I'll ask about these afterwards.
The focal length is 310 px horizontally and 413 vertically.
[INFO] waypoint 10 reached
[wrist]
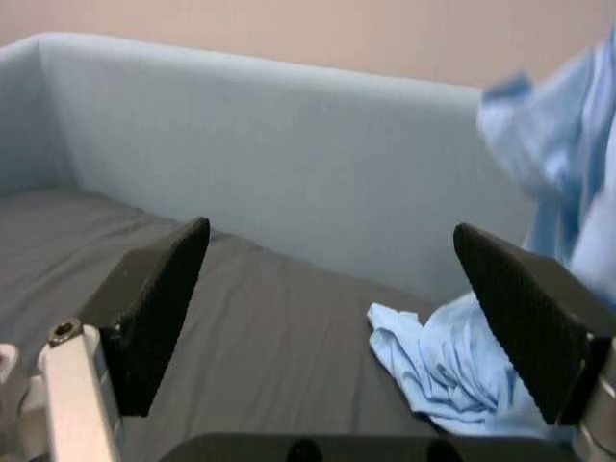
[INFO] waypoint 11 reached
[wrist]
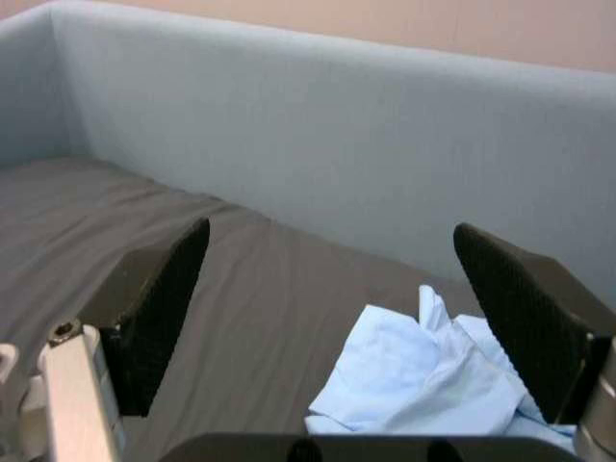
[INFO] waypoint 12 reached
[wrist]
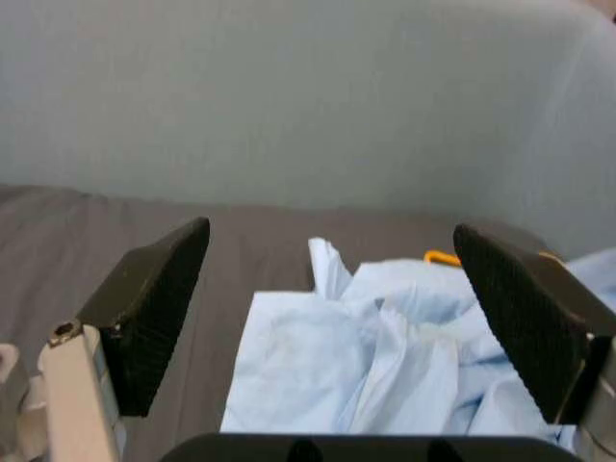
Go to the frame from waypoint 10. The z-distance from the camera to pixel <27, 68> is 890 millimeters.
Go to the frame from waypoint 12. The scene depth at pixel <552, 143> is 677 millimeters.
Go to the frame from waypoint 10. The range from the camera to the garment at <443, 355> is 457 millimeters.
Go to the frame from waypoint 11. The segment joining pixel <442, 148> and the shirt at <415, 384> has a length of 434 millimeters.
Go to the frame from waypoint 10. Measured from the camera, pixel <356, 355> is 516 millimeters away.
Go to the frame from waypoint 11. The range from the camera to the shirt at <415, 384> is 396 millimeters.
